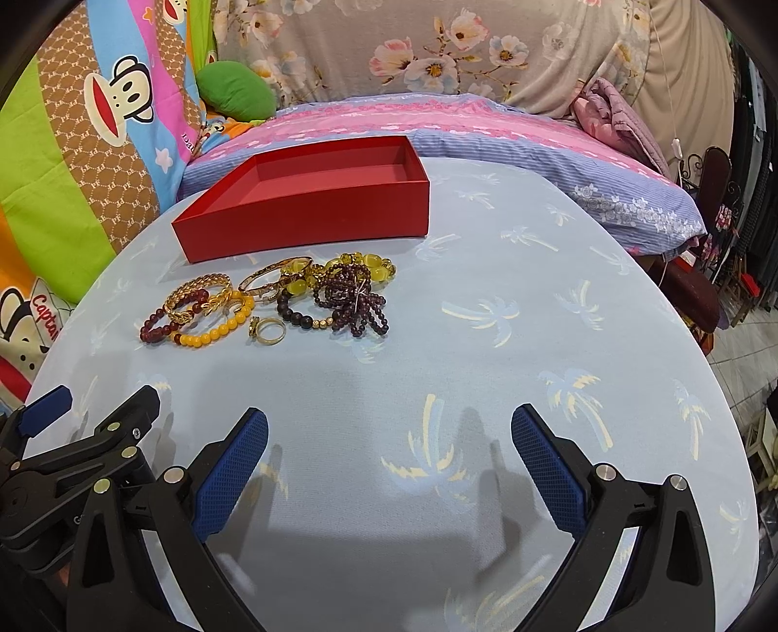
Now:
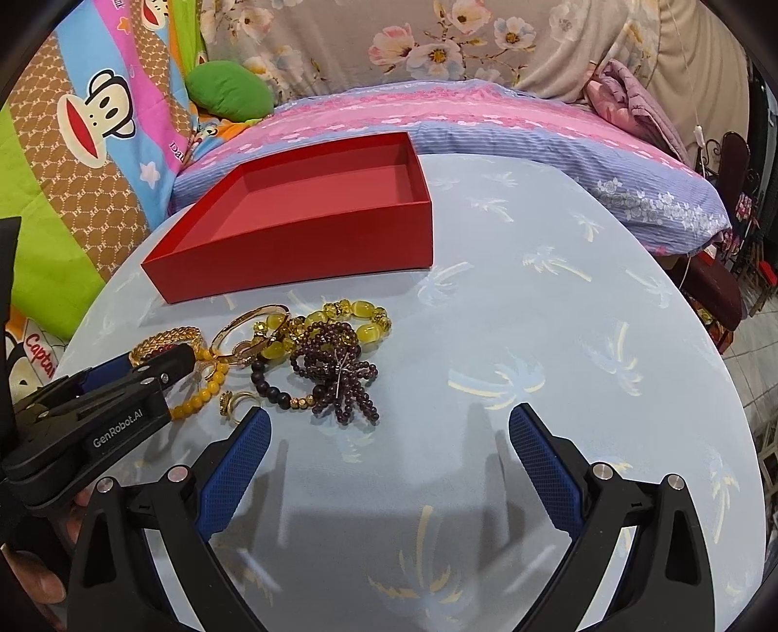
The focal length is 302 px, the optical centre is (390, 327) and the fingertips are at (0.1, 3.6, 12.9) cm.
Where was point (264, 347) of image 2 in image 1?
[290, 282]
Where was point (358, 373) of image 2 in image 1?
[370, 301]
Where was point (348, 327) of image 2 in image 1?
[363, 267]
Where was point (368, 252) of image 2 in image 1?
[376, 219]
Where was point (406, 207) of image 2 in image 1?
[408, 184]
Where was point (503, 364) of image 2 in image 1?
[485, 299]
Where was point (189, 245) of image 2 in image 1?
[219, 207]
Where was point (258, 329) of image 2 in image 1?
[285, 270]
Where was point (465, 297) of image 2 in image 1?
[455, 257]
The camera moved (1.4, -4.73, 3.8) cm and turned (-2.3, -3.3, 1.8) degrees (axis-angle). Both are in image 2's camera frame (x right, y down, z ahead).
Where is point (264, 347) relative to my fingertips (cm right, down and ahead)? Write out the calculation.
Match in image 1: (290, 282)
Lens distortion: small
Corrected for the turn = (290, 282) rotated by (2.3, 3.3, -1.8) degrees = (307, 273)
Parallax in y = 273 - 347 = -74 px
Pixels from centre = 273 - 327 = -54 px
Depth = (focal length * move down - pixels from centre * move ahead) / parallax = (302 * (-4.73) - (-54) * 3.8) / (-74) = (-1428.46 - (-205.2)) / (-74) = -1223.26 / (-74) = 16.5 cm
Right of the camera: about -7.4 cm
Down from the camera: about 1.2 cm
From the fingertips = (right, down, depth) - fingertips = (-7.4, 1.2, 16.5) - (0.1, 3.6, 12.9) = (-7.5, -2.4, 3.6) cm
Is that point where the fingertips would close? no
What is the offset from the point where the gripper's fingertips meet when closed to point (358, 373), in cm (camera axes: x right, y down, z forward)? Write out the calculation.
Match in image 1: (370, 301)
Lens distortion: small
Corrected for the turn = (370, 301) rotated by (2.3, 3.3, -1.8) degrees = (386, 289)
Parallax in y = 289 - 373 = -84 px
Pixels from centre = 289 - 327 = -38 px
Depth = (focal length * move down - pixels from centre * move ahead) / parallax = (302 * (-4.73) - (-38) * 3.8) / (-84) = (-1428.46 - (-144.4)) / (-84) = -1284.06 / (-84) = 15.3 cm
Right of the camera = (x - centre x) * depth / focal length = (358 - 390) * 15.3 / 302 = -1.6 cm
Down from the camera = (y - centre y) * depth / focal length = (373 - 327) * 15.3 / 302 = 2.3 cm
From the fingertips = (right, down, depth) - fingertips = (-1.6, 2.3, 15.3) - (0.1, 3.6, 12.9) = (-1.7, -1.3, 2.4) cm
Is that point where the fingertips would close? no
